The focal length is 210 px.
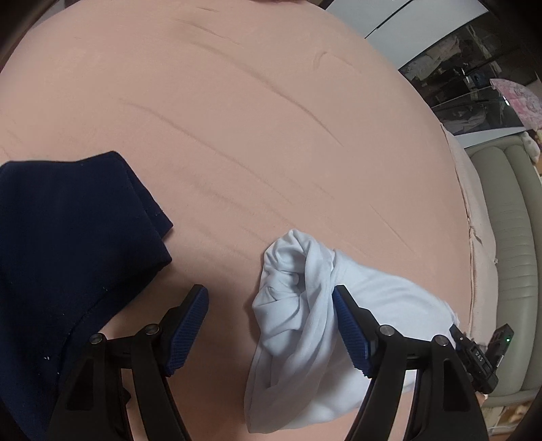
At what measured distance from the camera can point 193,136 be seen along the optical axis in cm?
13.9

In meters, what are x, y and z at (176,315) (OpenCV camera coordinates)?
(-0.040, 0.037, 0.079)

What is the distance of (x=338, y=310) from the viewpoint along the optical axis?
0.103m

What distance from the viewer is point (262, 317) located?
0.403 feet

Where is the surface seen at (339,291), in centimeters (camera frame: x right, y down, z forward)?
(4.0, 3.4, 10.7)

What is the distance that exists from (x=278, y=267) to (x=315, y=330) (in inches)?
1.95

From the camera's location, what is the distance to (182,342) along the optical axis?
0.233ft

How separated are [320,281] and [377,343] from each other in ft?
0.172

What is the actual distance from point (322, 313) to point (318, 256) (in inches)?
1.33

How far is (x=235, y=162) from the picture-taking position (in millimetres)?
151

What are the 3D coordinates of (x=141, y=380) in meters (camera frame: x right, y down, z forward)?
(-0.040, 0.047, 0.043)

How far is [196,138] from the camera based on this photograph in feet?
0.460

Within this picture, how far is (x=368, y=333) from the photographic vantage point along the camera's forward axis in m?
0.071

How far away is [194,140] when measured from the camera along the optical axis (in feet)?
0.459

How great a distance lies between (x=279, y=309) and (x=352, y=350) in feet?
0.180

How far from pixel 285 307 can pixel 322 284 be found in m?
0.028

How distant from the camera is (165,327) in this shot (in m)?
0.071
